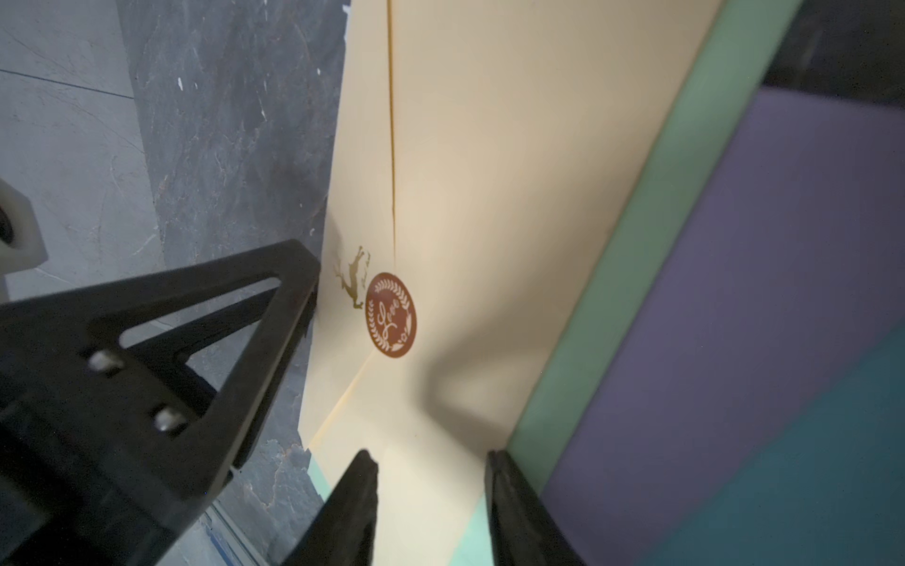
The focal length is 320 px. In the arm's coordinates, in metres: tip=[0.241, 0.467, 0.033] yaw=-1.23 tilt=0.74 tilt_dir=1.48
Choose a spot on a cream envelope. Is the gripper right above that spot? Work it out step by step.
Cream envelope: at (488, 163)
Going straight down, the gripper lands at: (472, 433)
Offset right in the picture ≈ 0.006 m
Offset up in the picture ≈ 0.082 m
Picture right, in the arm's axes = (cos(yaw), sin(yaw)) = (cos(-1.23), sin(-1.23)) = (0.334, -0.942)
Picture up, in the arm's axes = (-sin(yaw), cos(yaw)) = (0.942, 0.334)
Move = offset right * picture right + offset up * picture up = 0.006 * (0.334, -0.942) + 0.082 * (0.942, 0.334) = (0.079, 0.022) m
Target = tip + move = (0.241, 0.467) + (0.079, 0.022) = (0.320, 0.489) m
Length of the move = sqrt(0.079^2 + 0.022^2) = 0.082 m
Lined up (within 0.02 m)? 0.082 >= 0.02, so no
